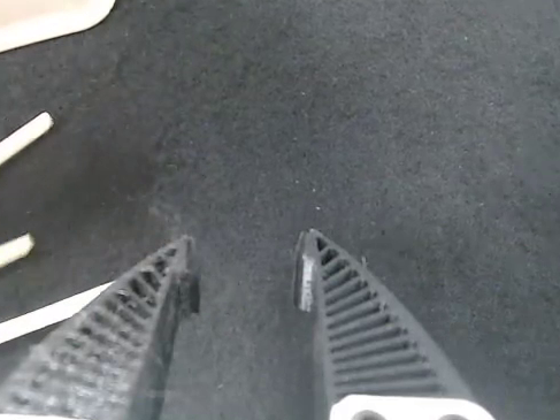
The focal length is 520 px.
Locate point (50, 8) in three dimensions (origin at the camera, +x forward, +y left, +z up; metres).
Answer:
(0.196, 0.090, 0.079)

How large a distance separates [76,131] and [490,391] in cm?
16.5

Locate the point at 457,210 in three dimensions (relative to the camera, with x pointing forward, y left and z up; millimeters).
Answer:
(185, -61, 0)

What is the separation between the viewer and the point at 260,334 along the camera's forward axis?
0.171m

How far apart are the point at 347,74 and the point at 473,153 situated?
5.4 cm

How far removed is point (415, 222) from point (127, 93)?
117 millimetres

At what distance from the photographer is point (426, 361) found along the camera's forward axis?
0.106 metres

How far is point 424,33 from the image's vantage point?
0.208m

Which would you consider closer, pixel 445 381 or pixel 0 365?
pixel 445 381

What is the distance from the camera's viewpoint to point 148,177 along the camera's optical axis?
0.611 feet

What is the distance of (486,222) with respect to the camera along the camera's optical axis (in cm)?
18.4

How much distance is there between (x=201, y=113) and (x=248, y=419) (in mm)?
107

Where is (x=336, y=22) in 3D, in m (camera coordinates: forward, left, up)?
(0.209, -0.023, 0.075)

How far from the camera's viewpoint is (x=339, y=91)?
199mm

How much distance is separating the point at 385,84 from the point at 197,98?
0.236 feet

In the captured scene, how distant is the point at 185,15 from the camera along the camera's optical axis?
209mm

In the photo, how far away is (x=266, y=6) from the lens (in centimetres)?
21.1

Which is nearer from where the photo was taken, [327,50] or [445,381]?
[445,381]

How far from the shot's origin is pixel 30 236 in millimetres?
178

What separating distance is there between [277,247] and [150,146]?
0.199 feet
